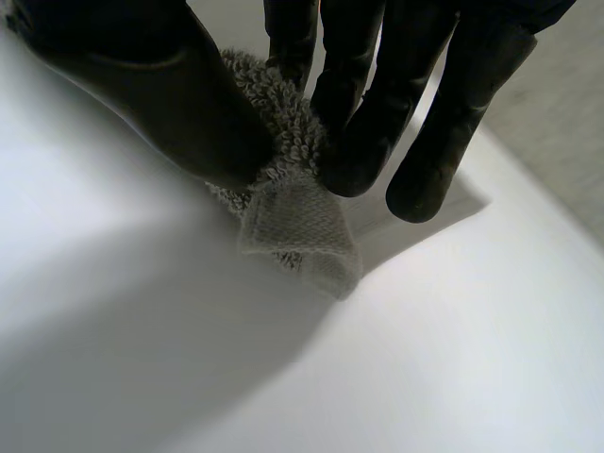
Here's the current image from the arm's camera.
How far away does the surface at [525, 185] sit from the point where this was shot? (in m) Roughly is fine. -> 0.58 meters
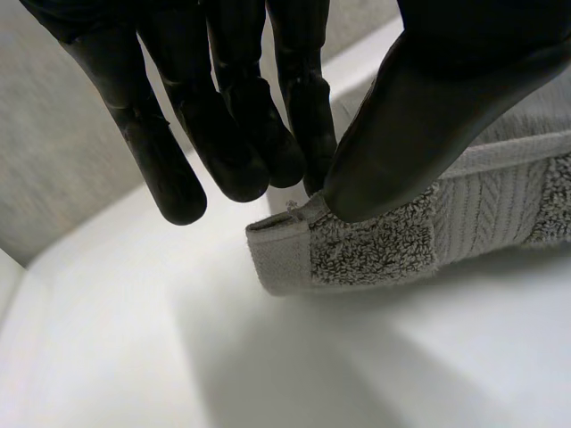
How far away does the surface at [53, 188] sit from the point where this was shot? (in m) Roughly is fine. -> 0.55 meters
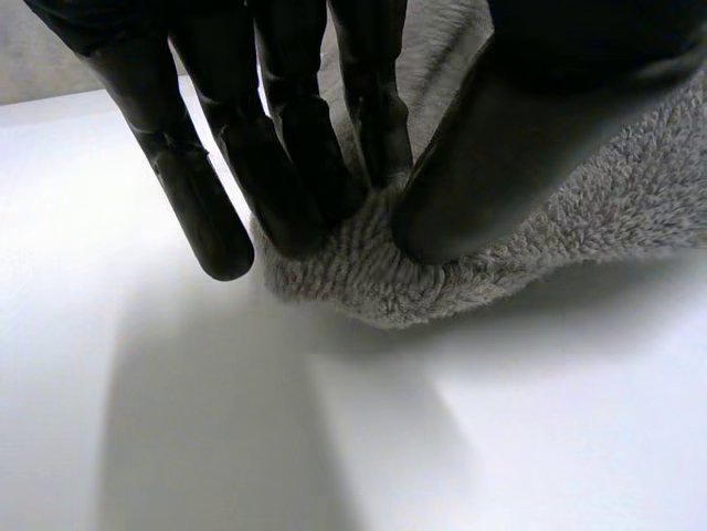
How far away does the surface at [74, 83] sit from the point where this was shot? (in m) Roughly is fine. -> 0.60 meters
